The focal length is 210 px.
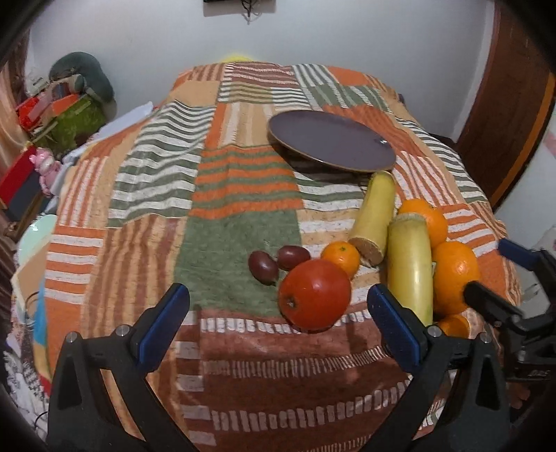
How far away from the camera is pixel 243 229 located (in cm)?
19.3

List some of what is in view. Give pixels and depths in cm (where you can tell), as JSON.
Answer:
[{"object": "purple plate", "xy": [332, 144], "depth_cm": 29.4}, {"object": "small tangerine", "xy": [341, 257], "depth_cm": 15.6}, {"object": "red tomato", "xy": [315, 294], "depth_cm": 12.2}, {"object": "striped bed cover", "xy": [240, 181], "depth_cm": 22.8}, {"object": "wooden door", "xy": [504, 115]}]

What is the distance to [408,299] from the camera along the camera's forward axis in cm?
12.4

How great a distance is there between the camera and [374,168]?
23.3 cm

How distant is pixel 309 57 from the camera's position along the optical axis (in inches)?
40.78

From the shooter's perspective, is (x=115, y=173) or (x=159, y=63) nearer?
(x=115, y=173)

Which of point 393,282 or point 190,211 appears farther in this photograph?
point 190,211

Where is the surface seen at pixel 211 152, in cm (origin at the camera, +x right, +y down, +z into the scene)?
(-8.8, -9.4, 25.9)

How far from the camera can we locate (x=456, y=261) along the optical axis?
12.4cm

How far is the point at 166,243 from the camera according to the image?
0.555ft

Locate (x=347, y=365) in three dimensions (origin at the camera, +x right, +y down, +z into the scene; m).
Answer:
(0.045, 0.092, 0.112)

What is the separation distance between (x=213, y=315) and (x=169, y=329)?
52 millimetres

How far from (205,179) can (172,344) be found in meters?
0.176

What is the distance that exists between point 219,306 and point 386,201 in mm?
179

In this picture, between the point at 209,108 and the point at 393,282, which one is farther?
the point at 209,108

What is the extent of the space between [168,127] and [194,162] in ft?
0.340

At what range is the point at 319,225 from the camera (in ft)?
0.659

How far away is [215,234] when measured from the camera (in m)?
0.189
